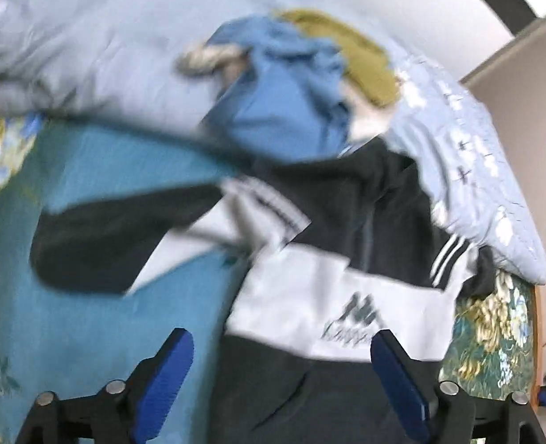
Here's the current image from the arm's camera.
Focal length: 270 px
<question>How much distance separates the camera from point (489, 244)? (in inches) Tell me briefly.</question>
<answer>The depth of point (489, 244) is 20.6 inches.</answer>
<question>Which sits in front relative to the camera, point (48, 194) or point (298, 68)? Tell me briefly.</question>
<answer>From the camera's viewpoint, the closer of point (48, 194) and point (298, 68) is point (48, 194).</answer>
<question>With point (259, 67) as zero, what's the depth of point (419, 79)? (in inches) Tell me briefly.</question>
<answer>The range offset of point (419, 79) beyond point (259, 67) is 16.6 inches.</answer>
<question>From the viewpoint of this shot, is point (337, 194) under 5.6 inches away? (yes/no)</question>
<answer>No.</answer>
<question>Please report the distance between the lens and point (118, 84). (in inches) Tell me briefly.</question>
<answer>Relative to the camera, point (118, 84) sits at a depth of 11.8 inches.</answer>
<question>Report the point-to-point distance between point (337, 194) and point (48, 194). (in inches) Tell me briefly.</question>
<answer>A string stretched from point (337, 194) to point (48, 194) would measure 15.4 inches.</answer>
